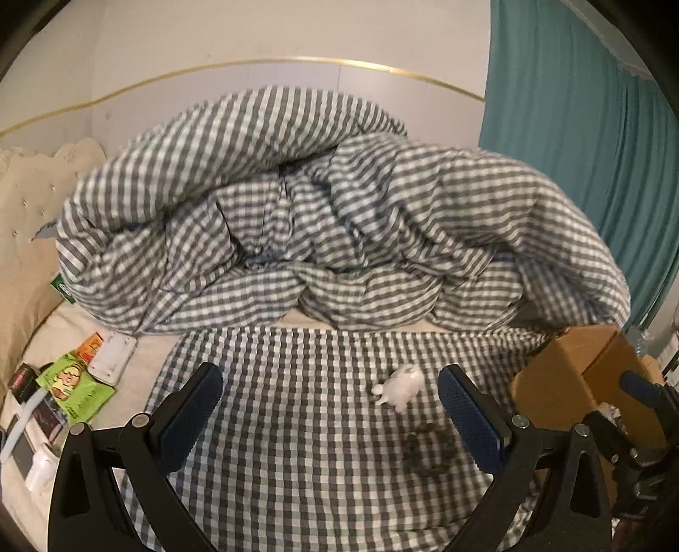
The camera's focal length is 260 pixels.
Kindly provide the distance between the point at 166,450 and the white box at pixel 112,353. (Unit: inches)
About 16.3 in apart.
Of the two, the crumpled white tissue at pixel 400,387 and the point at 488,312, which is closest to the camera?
The nearer one is the crumpled white tissue at pixel 400,387.
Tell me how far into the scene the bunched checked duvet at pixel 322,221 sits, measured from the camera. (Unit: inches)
It's about 15.4 in away.
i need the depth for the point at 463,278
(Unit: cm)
Estimated at 43.3 cm.
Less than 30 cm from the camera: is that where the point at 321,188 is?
nope
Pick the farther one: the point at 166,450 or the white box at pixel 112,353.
It would be the white box at pixel 112,353.
